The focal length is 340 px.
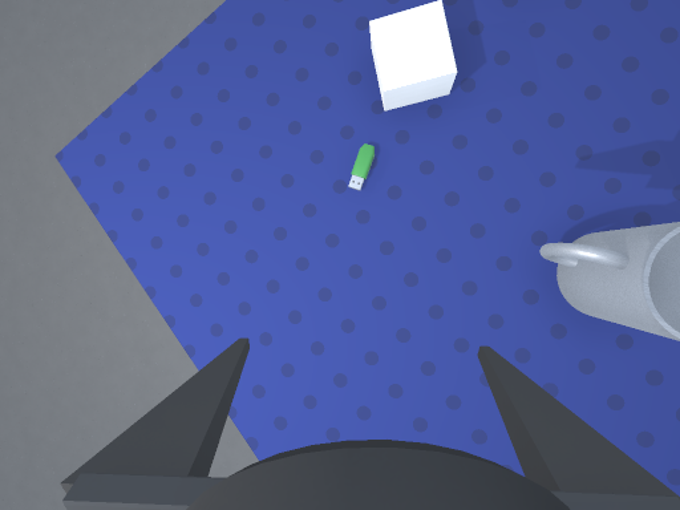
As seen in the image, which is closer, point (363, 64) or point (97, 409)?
point (363, 64)

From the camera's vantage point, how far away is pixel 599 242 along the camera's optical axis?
0.265 meters

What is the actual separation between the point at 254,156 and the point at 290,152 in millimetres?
38

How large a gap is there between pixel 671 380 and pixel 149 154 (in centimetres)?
54.7

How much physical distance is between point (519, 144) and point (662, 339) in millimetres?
211

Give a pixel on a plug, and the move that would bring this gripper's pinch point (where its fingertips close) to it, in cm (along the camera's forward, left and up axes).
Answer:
(361,166), offset (20.8, -1.3, 11.7)

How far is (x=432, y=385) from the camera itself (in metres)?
0.324

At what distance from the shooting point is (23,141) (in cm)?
145.7

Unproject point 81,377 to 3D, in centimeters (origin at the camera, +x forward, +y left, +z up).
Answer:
(140.3, 106.6, -50.7)

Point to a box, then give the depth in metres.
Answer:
(413,55), 0.289 metres

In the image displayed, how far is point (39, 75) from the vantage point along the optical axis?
1.449m

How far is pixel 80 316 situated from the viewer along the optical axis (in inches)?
55.39

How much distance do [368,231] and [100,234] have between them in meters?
1.471

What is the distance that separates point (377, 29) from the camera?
0.965ft

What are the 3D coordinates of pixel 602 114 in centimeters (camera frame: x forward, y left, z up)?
(30.6, -23.6, 12.6)

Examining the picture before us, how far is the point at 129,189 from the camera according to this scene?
373mm

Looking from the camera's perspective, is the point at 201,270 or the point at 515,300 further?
the point at 201,270

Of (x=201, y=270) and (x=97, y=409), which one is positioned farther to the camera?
(x=97, y=409)

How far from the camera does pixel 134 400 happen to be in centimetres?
136.7

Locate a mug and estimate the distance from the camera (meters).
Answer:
[627, 276], 0.218 meters
